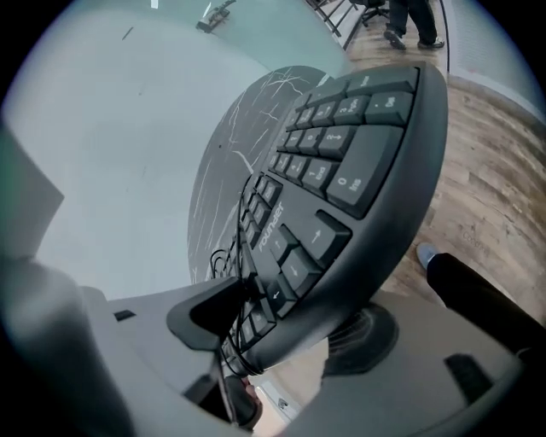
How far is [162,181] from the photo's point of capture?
53.6 centimetres

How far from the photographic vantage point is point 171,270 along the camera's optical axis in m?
0.78

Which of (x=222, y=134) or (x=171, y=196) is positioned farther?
(x=171, y=196)

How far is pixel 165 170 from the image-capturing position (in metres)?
0.52

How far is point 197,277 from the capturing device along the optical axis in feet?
1.28

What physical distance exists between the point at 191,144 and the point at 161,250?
695 millimetres

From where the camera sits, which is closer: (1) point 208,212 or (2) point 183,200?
(1) point 208,212

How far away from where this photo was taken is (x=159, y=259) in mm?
693

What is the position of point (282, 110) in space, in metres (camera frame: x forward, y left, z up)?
(0.171, -0.011, 0.168)

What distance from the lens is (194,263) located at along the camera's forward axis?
0.44 meters

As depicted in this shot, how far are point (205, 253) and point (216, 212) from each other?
0.437 feet

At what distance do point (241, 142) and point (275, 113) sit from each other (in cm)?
10.3

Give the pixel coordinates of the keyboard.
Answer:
(341, 195)

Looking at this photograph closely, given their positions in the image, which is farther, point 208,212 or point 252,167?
point 208,212

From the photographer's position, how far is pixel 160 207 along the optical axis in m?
0.58

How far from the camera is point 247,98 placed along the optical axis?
294 mm

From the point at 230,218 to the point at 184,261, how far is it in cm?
90.3

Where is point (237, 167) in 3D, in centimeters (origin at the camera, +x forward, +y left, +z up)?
(24.8, 7.8, 9.9)
